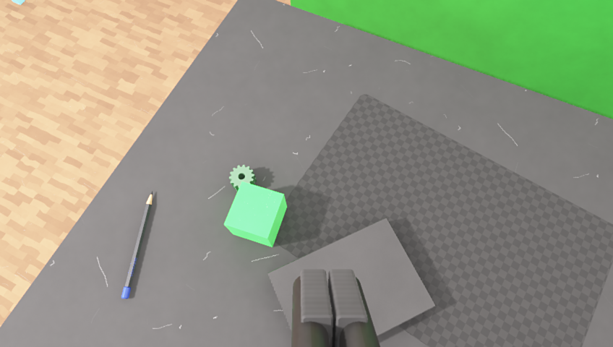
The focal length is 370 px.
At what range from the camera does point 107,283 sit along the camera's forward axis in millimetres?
422

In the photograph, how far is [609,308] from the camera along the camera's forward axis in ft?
1.311

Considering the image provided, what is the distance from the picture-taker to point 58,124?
60.55 inches

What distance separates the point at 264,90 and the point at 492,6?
0.402 meters

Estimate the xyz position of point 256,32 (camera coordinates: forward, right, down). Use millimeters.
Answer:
(553, -76, -212)

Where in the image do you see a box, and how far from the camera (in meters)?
[374, 270], 0.395 meters

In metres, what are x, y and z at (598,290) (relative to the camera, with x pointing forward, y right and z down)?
(0.406, 0.323, 0.129)

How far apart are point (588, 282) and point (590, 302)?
0.022 m

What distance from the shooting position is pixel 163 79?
63.40 inches

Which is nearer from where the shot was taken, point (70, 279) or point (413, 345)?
point (413, 345)

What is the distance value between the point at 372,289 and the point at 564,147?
315mm

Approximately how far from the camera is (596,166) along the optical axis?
18.14 inches

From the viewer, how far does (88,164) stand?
146.6cm

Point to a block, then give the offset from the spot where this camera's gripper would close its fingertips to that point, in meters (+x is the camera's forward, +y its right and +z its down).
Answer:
(256,214), offset (0.279, -0.060, 0.005)

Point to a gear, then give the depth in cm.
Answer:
[242, 176], 45.7 cm

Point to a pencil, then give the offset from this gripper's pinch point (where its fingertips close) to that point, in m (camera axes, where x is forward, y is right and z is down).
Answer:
(137, 249), offset (0.309, -0.203, 0.048)

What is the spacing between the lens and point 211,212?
1.477 ft

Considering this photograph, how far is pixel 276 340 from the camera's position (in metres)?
0.395

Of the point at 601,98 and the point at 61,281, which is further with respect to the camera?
the point at 601,98

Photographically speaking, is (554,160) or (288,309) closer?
(288,309)

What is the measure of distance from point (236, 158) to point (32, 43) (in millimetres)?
1798
